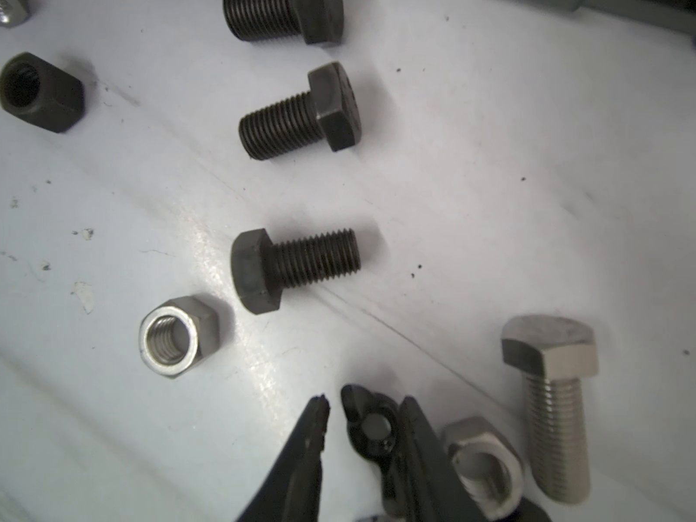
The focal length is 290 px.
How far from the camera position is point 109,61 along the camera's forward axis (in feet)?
0.407

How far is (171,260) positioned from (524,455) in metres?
0.148

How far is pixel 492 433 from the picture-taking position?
97mm

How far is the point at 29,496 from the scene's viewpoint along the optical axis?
0.133m

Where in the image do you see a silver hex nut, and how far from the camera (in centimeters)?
(481, 461), 10.2 centimeters

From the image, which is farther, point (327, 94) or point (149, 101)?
point (149, 101)

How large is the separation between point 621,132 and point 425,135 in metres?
0.066

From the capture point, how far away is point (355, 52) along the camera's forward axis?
0.108 m

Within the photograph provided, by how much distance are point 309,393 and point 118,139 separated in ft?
0.409

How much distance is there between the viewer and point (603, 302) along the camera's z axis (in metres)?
0.097

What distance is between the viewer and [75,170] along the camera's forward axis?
0.127 m

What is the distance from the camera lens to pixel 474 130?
0.102 m

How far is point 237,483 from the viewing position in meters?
0.119

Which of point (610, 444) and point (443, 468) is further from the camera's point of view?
point (610, 444)

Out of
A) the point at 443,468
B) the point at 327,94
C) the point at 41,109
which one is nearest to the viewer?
the point at 443,468

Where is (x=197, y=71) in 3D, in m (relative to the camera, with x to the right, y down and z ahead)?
(-0.061, -0.072, 0.118)

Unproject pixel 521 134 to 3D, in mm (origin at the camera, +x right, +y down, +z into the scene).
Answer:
(62, -43, 100)

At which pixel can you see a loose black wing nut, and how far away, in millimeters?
[370, 429], 105 millimeters

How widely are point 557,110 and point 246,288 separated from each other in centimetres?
12.0
